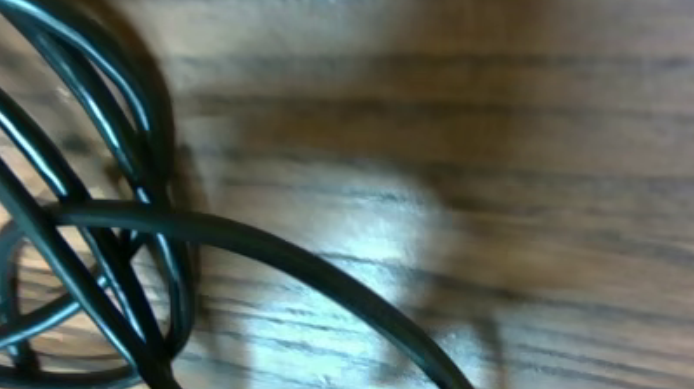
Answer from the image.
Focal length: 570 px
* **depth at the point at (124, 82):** 8cm
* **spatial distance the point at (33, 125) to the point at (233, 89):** 3cm
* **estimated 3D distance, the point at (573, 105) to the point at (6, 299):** 11cm
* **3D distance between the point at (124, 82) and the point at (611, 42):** 6cm
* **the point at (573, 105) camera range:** 8cm
